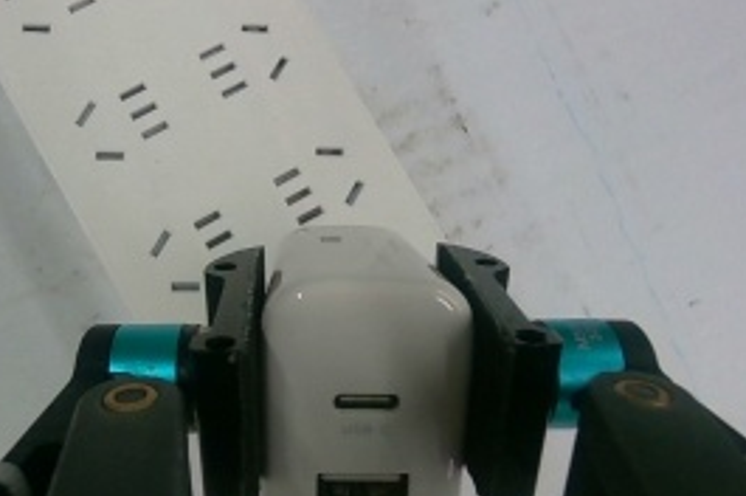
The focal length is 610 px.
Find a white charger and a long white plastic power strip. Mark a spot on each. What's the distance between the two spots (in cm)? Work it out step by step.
White charger: pixel (364, 314), depth ≈ 8.7 cm
Long white plastic power strip: pixel (212, 145), depth ≈ 17.0 cm
Gap in the image plane ≈ 6.0 cm
Depth gap = 17.0 − 8.7 = 8.3 cm
Straight-line distance = √(gap in the image plane² + depth gap²) = √(6.0² + 8.3²) = 10.2 cm
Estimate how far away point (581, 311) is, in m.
0.205
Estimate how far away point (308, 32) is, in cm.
17.6
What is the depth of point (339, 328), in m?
0.088
